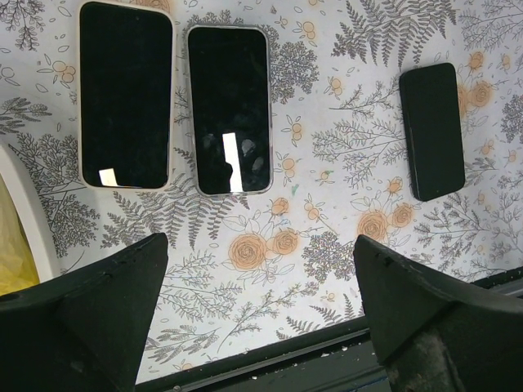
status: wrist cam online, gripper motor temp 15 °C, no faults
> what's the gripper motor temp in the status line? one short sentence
The gripper motor temp is 15 °C.
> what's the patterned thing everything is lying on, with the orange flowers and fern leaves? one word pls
Tablecloth
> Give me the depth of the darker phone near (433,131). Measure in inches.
14.0
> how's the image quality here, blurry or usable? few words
Usable, slightly soft but clear enough
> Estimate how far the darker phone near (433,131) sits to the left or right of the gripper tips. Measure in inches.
7.6 to the right
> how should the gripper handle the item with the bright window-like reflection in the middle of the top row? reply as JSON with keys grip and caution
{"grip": "hold gently by the long side edges", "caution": "avoid pressing on the glossy face or dropping it"}
